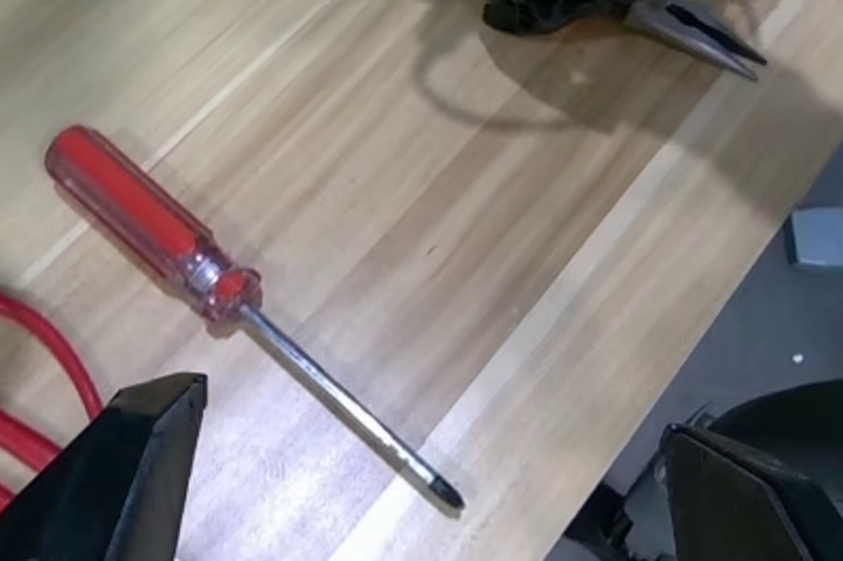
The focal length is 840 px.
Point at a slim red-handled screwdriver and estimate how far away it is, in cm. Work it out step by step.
Position in the image: (83, 161)
Opposite edges: (55, 138), (463, 502)
Apparent span = sqrt((463 - 55)^2 + (502 - 138)^2) = 547 px
True span: about 18.1 cm
Distance = focal length * true span / apparent span = 840 * 18.1 / 547 = 27.8 cm
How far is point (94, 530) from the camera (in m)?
0.086
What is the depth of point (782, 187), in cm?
29.2
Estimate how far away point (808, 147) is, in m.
0.297
